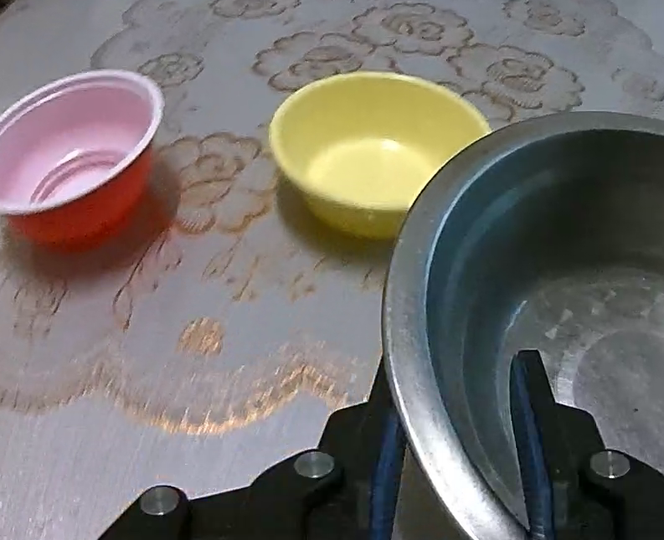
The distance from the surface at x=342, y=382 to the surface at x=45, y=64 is 0.392 m.
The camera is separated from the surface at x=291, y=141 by 0.269 m.
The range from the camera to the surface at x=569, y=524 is 0.065 m.
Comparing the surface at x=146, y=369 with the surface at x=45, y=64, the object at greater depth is the surface at x=45, y=64.
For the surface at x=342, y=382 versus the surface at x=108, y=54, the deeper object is the surface at x=108, y=54.
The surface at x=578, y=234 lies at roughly 0.165 m from the camera.
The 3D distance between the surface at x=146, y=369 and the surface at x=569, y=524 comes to 0.192 m.
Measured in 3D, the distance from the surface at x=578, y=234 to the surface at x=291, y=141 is 0.160 m.
